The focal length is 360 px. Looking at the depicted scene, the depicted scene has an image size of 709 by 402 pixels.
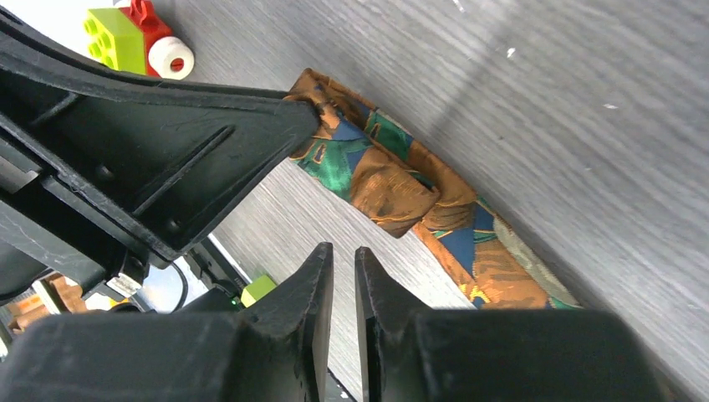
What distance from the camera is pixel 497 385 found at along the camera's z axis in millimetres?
30

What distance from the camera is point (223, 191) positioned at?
0.149m

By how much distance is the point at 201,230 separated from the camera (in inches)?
5.59

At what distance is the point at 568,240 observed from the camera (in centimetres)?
14.1

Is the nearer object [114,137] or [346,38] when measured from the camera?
[114,137]

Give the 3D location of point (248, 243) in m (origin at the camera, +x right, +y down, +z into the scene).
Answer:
(-0.090, 0.033, 0.320)

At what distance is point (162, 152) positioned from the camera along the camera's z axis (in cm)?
13.3

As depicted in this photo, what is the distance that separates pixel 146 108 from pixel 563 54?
0.465 feet

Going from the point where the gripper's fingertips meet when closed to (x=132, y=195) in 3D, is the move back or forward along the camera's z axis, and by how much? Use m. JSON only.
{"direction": "back", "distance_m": 0.018}

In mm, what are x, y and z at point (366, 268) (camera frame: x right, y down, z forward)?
(5, 19, 110)

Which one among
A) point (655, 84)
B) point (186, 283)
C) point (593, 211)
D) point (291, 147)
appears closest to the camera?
point (655, 84)

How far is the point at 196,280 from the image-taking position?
0.389 meters

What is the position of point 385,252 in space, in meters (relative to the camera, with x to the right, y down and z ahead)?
(0.020, 0.027, 0.212)

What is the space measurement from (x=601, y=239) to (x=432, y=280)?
0.278ft

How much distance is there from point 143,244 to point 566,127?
0.514ft

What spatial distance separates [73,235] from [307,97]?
0.321 feet

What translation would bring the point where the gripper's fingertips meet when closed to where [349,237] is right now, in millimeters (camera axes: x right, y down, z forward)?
(3, 2, 77)

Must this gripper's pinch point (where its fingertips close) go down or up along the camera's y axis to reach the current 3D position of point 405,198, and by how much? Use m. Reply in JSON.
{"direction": "up", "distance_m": 0.021}

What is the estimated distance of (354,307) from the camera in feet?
0.840

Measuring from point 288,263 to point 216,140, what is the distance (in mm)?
167

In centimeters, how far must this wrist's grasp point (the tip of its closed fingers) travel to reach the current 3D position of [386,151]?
4.6

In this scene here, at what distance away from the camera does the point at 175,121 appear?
0.131 meters

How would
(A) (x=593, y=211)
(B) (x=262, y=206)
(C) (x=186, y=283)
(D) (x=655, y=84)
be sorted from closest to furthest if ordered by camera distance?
1. (D) (x=655, y=84)
2. (A) (x=593, y=211)
3. (B) (x=262, y=206)
4. (C) (x=186, y=283)

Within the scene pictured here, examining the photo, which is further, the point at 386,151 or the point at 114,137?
the point at 386,151

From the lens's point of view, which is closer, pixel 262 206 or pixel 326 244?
pixel 326 244

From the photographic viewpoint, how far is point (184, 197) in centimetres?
14.3
